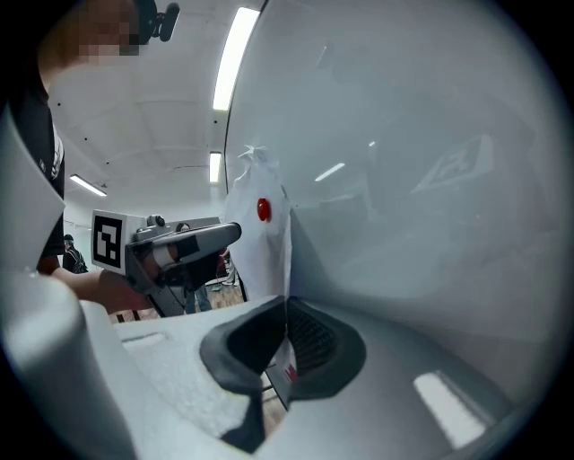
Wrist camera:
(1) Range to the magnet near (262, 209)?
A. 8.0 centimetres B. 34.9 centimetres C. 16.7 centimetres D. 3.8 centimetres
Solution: C. 16.7 centimetres
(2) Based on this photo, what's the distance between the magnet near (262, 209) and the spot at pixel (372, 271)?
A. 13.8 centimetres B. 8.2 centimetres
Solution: A. 13.8 centimetres
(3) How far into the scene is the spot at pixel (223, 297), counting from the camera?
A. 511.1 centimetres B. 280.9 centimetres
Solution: B. 280.9 centimetres
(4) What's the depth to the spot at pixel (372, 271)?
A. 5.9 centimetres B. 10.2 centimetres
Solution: A. 5.9 centimetres
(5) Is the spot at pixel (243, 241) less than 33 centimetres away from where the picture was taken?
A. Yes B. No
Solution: A. Yes
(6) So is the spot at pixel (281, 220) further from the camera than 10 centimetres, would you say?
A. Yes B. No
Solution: A. Yes
